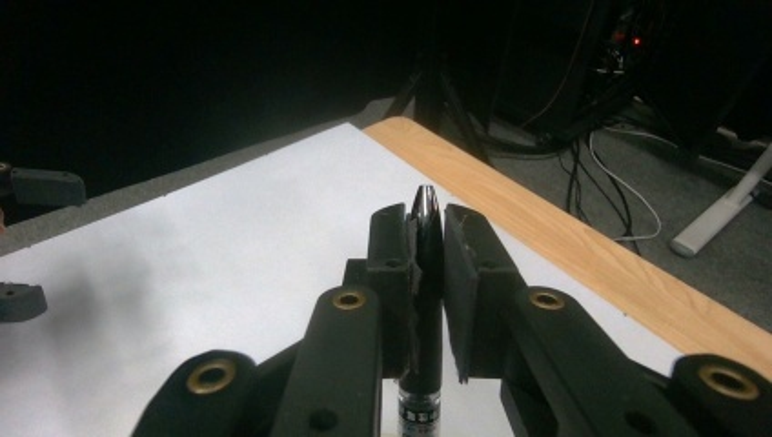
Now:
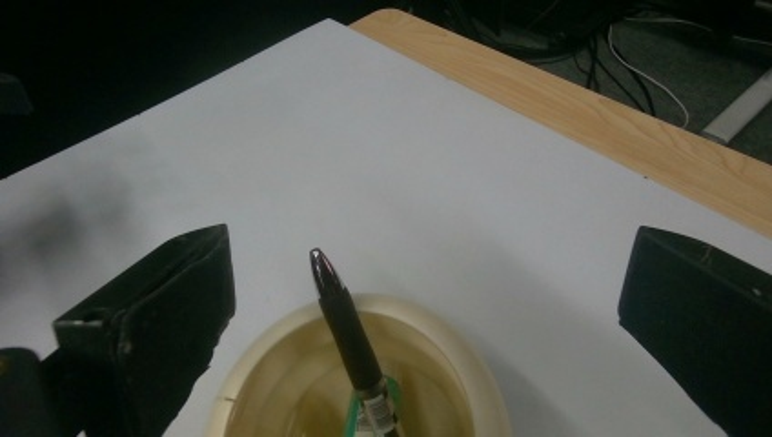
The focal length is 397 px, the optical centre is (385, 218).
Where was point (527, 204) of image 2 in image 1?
hidden
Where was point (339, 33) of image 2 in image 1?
[354, 138]
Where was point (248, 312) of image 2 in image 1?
hidden
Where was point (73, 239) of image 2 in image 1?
[89, 319]
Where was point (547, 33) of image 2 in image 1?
[535, 133]
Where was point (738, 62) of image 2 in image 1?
[702, 179]
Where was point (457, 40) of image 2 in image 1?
[461, 156]
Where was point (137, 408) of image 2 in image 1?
on the gripper
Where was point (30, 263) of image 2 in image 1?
[42, 340]
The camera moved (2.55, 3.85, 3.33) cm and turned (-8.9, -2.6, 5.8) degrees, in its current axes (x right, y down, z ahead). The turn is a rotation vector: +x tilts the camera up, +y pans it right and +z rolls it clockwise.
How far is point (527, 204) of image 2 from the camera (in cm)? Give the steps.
In image 1: hidden, so can't triangulate
Depth ≈ 28.9 cm
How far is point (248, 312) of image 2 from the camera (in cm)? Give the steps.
In image 1: hidden, so can't triangulate
Depth ≈ 25.8 cm
